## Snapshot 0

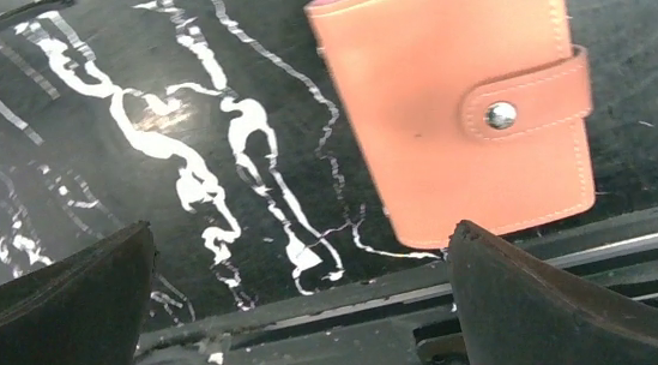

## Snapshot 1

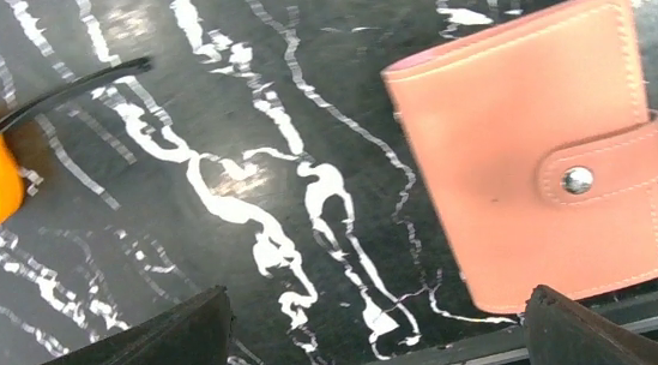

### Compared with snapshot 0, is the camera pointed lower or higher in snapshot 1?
Higher

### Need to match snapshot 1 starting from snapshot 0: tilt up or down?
Up

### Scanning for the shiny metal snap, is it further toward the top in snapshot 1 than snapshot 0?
No

